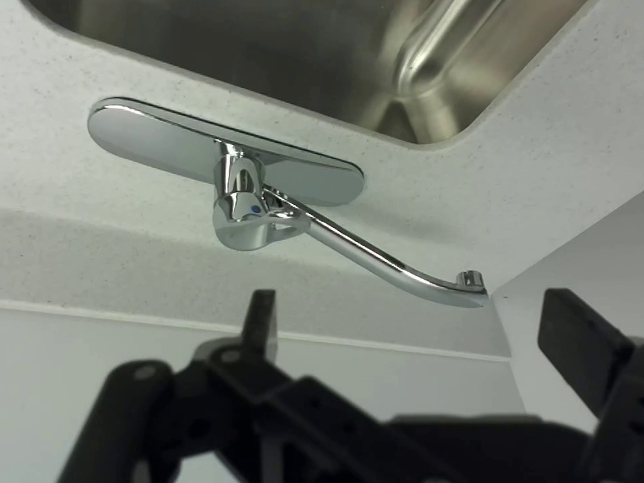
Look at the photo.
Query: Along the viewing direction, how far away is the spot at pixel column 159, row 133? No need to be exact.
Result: Approx. 40 cm.
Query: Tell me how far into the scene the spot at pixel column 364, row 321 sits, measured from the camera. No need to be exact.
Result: Approx. 59 cm.
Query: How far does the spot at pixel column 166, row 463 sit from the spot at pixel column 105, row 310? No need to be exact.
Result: Approx. 39 cm.
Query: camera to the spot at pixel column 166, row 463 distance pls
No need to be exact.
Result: Approx. 11 cm.
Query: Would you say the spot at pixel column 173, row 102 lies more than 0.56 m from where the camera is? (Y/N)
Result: N.
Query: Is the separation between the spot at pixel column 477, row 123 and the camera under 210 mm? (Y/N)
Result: N.
